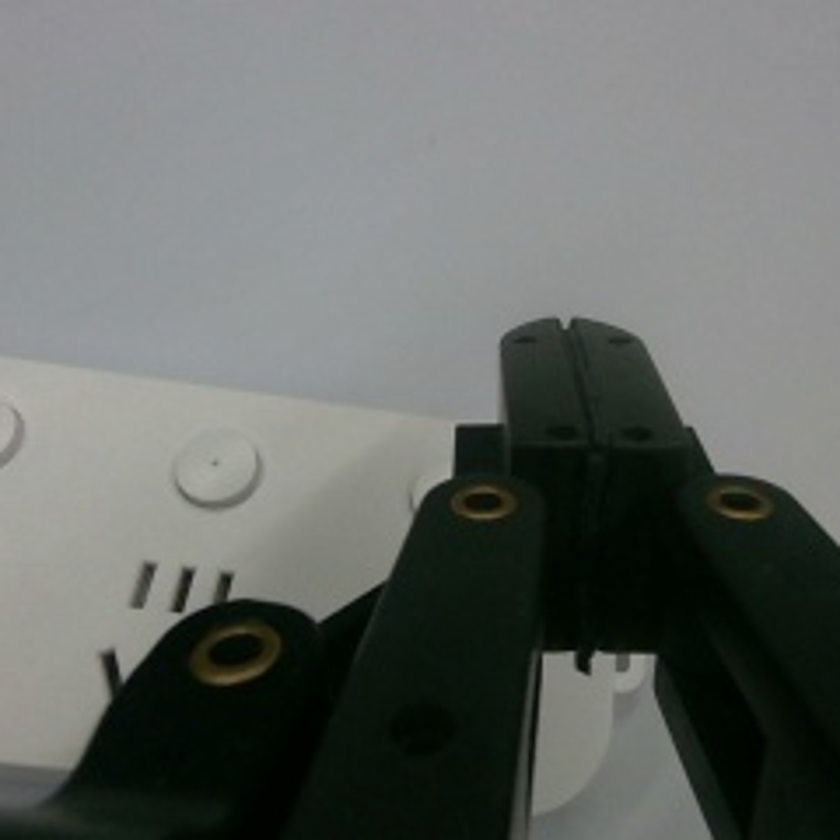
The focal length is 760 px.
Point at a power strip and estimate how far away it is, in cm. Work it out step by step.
Location: (29, 505)
Edges: (58, 771), (113, 376)
Size in the image = sqrt((113 - 58)^2 + (771 - 376)^2) = 399 px
Physical size ≈ 6.7 cm
Distance = focal length * physical size / size in the image = 760 * 6.7 / 399 = 12.8 cm
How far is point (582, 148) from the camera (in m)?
0.236
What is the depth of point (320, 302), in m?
0.195
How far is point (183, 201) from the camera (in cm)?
20.3
